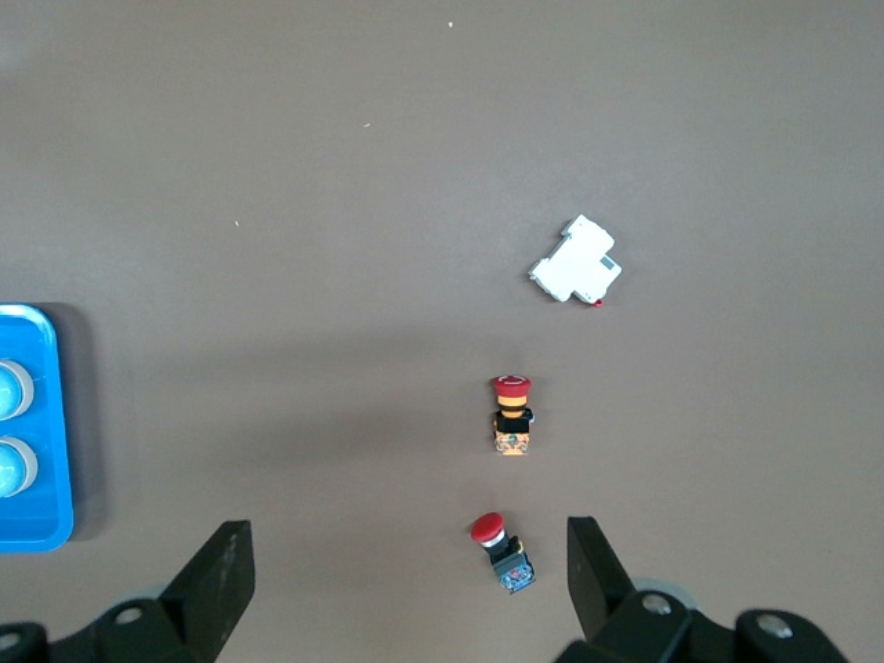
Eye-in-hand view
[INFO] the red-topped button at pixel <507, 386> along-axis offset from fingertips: 37 cm
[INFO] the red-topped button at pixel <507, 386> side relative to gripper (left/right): right
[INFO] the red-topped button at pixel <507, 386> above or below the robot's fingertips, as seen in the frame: above
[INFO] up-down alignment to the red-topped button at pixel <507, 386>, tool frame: down: 4 cm
